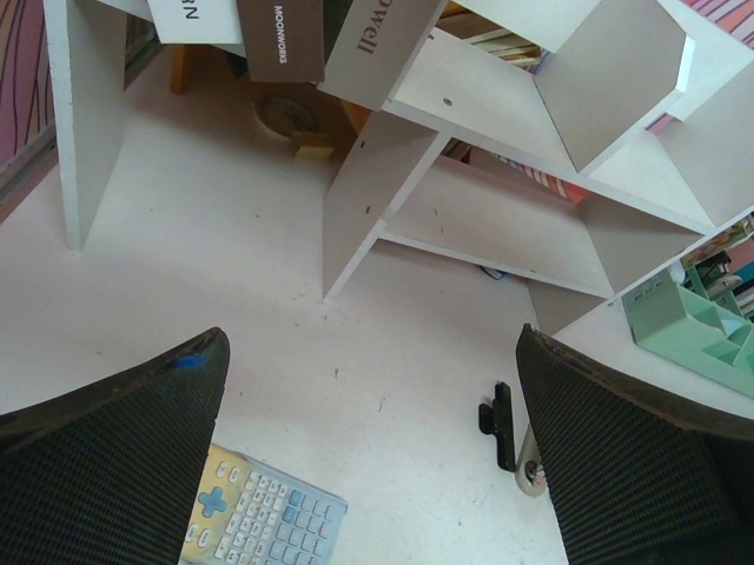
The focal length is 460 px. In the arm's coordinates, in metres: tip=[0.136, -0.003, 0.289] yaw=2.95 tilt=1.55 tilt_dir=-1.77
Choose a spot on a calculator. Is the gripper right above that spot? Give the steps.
Calculator: pixel (255, 514)
Spot straight below the gripper: (218, 509)
Error right in the picture: about 0.028 m
Error up in the picture: about -0.001 m
Picture right, in the arm's axes = (cos(yaw), sin(yaw)) = (cos(2.95), sin(2.95)) = (-0.982, 0.190)
Picture up, in the arm's axes = (-sin(yaw), cos(yaw)) = (-0.190, -0.982)
Move = error right * picture right + error up * picture up = 0.028 * (-0.982, 0.190) + (-0.001) * (-0.190, -0.982) = (-0.027, 0.006) m
Target = tip + move = (0.136, -0.003) + (-0.027, 0.006) = (0.109, 0.003) m
Length of the move = sqrt((-0.027)^2 + 0.006^2) = 0.028 m
Lined up (within 0.02 m)? 0.028 >= 0.02, so no
